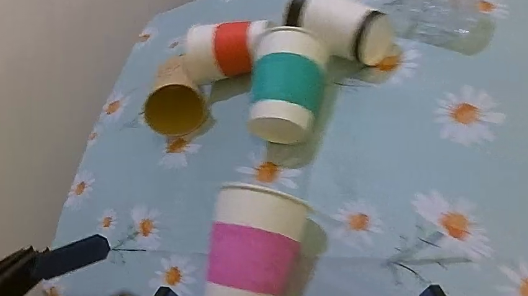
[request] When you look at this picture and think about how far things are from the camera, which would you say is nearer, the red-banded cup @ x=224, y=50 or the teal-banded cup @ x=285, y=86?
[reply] the teal-banded cup
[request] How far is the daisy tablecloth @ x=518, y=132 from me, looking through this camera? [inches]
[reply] 10.4in
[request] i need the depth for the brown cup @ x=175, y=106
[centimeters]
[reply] 40.7cm
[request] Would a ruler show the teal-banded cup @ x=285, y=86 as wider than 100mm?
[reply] no
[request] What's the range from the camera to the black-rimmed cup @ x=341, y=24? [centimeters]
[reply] 32.0cm
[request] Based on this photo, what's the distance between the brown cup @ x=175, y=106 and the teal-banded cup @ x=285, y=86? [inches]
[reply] 6.2in
